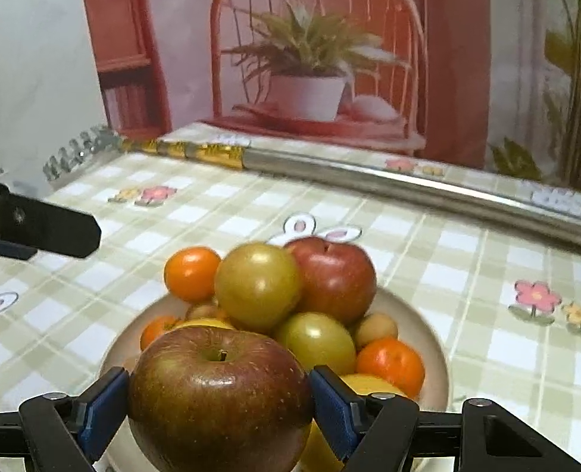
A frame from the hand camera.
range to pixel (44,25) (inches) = 45.8
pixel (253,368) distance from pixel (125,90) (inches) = 38.1
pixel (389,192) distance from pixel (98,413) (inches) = 15.9
